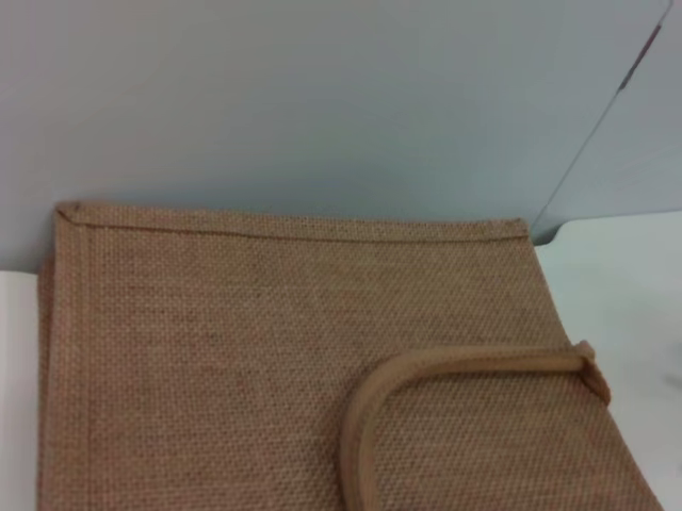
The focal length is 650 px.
(1) From the camera, how far is pixel (92, 249)? A rough figure will do.
Solution: Approximately 30 centimeters.
(2) Quick one: depth of pixel (244, 247)? A rough figure will do.
Solution: Approximately 32 centimeters.
(3) Which object has the greater depth, pixel (496, 244) or pixel (669, 216)?
Solution: Pixel (669, 216).
(4) how far behind pixel (521, 110), depth-wise, is pixel (567, 229)? A rough figure will do.
Solution: Approximately 10 centimeters.
(5) In this picture, how far from the camera is pixel (279, 228)? A rough figure will do.
Solution: Approximately 33 centimeters.
